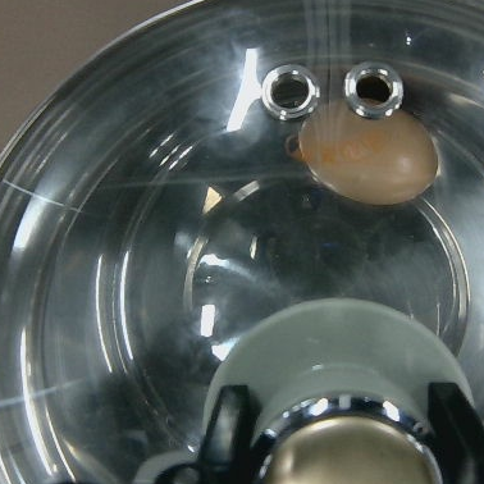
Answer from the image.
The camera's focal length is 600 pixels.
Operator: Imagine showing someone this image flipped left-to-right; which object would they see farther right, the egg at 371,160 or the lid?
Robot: the lid
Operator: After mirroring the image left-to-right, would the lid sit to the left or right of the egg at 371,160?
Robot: right
